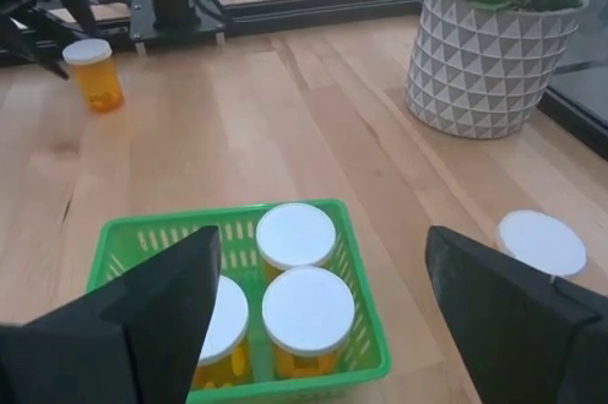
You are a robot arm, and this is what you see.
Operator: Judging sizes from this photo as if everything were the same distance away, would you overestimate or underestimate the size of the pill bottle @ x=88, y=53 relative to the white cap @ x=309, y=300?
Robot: underestimate
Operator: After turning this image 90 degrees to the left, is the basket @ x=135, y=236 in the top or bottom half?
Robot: bottom
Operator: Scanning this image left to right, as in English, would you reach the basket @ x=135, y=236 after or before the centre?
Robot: before
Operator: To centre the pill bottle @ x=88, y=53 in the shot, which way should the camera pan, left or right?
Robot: left
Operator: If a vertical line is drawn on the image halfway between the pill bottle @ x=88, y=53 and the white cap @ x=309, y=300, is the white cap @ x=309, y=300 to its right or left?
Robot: right
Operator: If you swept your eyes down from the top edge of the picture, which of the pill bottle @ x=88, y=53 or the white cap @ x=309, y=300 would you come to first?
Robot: the pill bottle
